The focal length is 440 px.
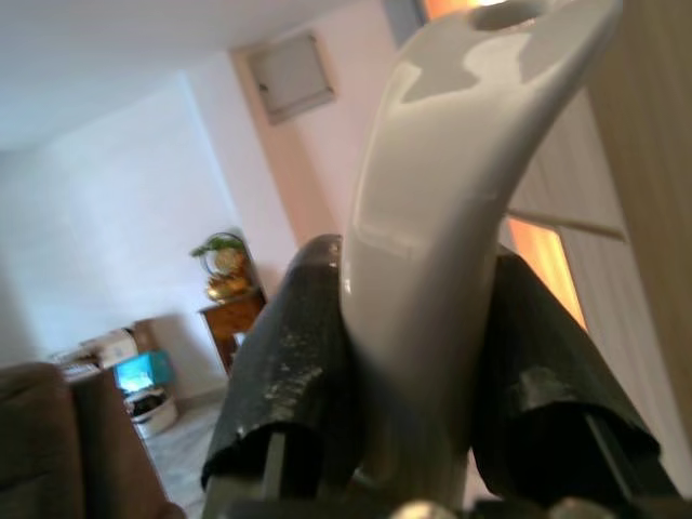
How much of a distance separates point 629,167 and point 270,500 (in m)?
0.886

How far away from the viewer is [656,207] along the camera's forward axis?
762 millimetres

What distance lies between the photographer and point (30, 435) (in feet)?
2.681

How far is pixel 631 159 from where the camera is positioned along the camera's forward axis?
772mm

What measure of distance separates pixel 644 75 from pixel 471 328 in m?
0.950

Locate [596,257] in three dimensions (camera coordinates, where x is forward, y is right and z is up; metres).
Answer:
(0.962, 0.550, -0.010)

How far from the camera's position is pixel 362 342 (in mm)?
62

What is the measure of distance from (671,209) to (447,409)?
2.934 ft

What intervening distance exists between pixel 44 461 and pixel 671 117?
129.1 centimetres

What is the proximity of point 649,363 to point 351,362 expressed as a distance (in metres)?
1.016

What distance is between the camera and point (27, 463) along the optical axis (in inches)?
31.74

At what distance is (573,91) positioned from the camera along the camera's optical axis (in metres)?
0.073

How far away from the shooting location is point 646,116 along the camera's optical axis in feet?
2.524

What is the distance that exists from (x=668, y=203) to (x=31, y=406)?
122.7cm

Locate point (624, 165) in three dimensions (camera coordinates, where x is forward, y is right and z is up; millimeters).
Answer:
(783, 498, 156)

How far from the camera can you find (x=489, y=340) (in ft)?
0.199

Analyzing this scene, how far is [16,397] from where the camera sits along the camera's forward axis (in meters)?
0.835

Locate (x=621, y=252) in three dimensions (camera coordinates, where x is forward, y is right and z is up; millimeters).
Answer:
(835, 525, 1)
